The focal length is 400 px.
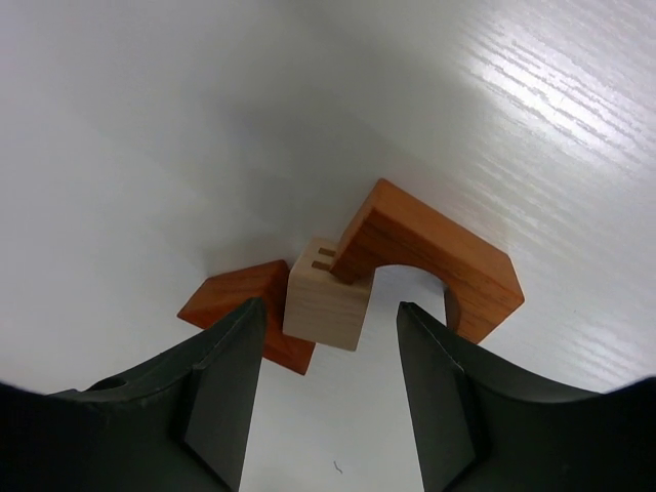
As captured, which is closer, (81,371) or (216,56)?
(216,56)

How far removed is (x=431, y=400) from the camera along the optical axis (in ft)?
0.32

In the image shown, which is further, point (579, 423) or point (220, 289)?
point (220, 289)

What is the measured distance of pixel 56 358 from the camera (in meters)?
0.24

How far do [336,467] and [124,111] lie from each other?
21.7cm

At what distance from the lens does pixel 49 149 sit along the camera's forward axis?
0.551ft

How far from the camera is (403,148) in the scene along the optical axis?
141 mm

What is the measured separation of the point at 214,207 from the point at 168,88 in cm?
4.8

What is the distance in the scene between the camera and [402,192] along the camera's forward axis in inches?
5.77

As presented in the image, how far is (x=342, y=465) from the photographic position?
23.6 centimetres

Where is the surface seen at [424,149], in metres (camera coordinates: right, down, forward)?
(0.031, -0.035, 0.140)

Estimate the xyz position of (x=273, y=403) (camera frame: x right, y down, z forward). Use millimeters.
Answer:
(-34, 83, 220)

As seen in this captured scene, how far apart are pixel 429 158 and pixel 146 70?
4.21 inches

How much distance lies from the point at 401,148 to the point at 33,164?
0.16 metres

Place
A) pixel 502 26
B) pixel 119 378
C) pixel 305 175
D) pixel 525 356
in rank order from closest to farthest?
pixel 119 378 < pixel 502 26 < pixel 305 175 < pixel 525 356

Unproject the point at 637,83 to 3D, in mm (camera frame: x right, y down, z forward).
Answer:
(90, -50, 119)

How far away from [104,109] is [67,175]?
3.9cm

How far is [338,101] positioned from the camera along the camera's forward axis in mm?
138

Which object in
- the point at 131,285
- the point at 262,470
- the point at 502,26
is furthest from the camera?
the point at 262,470

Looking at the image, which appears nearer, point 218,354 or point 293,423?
point 218,354

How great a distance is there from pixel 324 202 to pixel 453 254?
0.05 metres

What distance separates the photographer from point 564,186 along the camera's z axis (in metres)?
0.14

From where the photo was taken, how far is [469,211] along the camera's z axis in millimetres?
148
